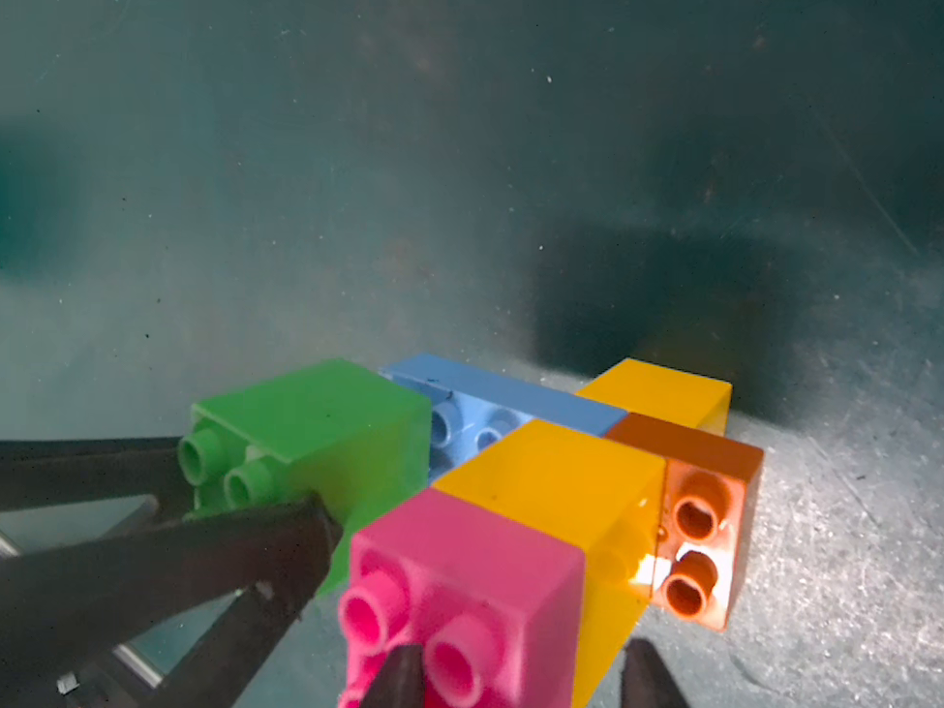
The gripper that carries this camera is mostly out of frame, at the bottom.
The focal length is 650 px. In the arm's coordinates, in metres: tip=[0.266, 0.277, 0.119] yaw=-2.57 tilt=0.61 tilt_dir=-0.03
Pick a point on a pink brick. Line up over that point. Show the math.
Pink brick: pixel (465, 545)
Going straight down, the gripper lands at: (508, 685)
Gap right in the picture ≈ -0.009 m
Gap up in the picture ≈ 0.017 m
Picture right, in the arm's axes = (cos(yaw), sin(yaw)) = (cos(-2.57), sin(-2.57)) = (-0.841, -0.541)
Picture up, in the arm's axes = (-sin(yaw), cos(yaw)) = (0.541, -0.841)
Move = gap right × picture right + gap up × picture up = -0.009 × (-0.841, -0.541) + 0.017 × (0.541, -0.841) = (0.017, -0.009) m
Goal = tip + move = (0.266, 0.277) + (0.017, -0.009) = (0.283, 0.268) m
Distance to move = √(0.017² + (-0.009)²) = 0.019 m
Already lined up (within 0.02 m)? 0.019 < 0.02, so yes
